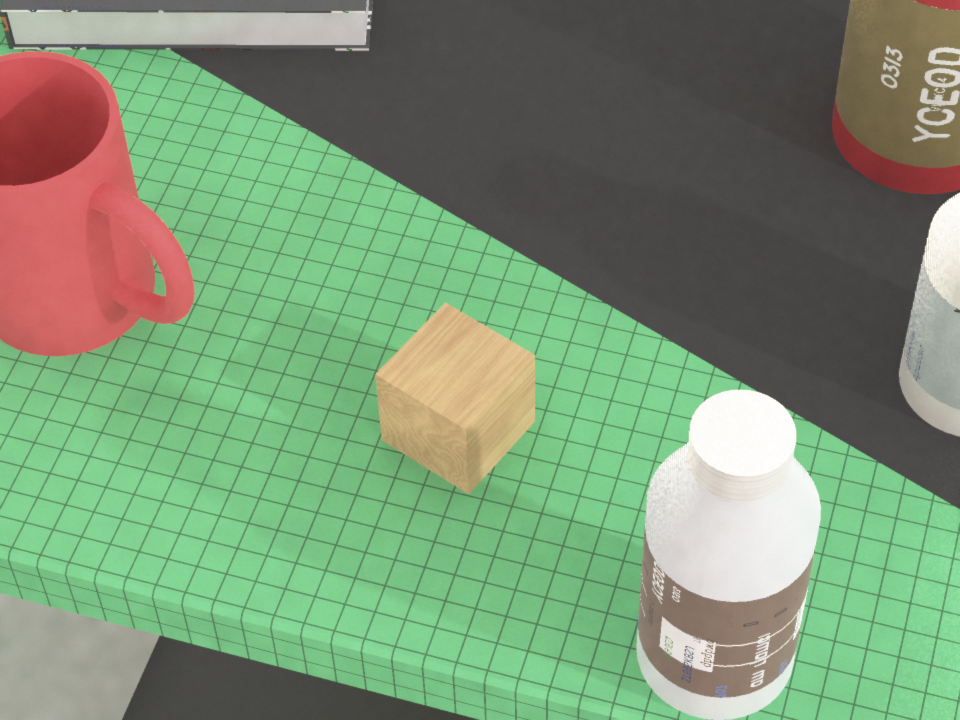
**The mug @ <75, 215> is how far from the camera? I need it in cm.**
74.1 cm

**Compute the depth of point <622, 44> in camera coordinates. I need it in cm.**
88.5 cm

**From where the camera is, is point <495, 336> the more distant one compared to the bottle @ <727, 560>? Yes or no?**
Yes

**Distance of the bottle @ <727, 560> relative to the block @ <456, 397>? I need it in cm.**
13.7 cm

**If I'm looking through this camera, how far away is the block @ <456, 397>? I need it in cm.**
73.2 cm

**Please estimate how far the mug @ <75, 215> lies from point <622, 44>. I need it in cm.**
25.5 cm

